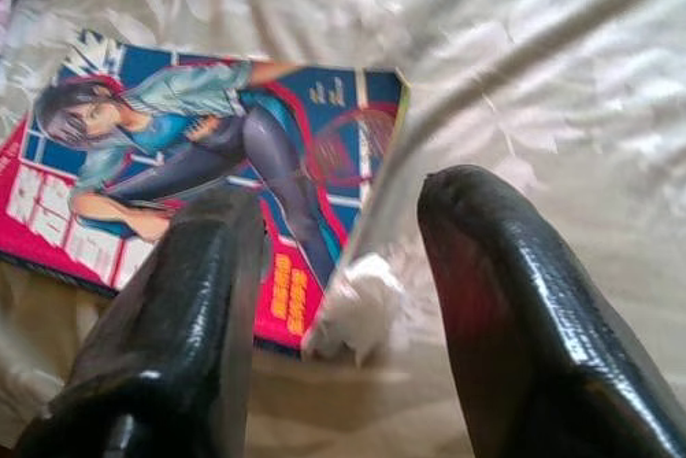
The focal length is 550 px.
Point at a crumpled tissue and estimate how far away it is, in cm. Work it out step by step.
Location: (353, 309)
Edges: (340, 354), (381, 258)
Apparent size = √((381 - 340)² + (354 - 258)²) = 104 px
True size ≈ 4.5 cm
Distance = focal length · true size / apparent size = 550 · 4.5 / 104 = 23.8 cm
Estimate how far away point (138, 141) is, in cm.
29.2
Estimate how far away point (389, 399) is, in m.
0.231
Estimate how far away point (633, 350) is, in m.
0.062
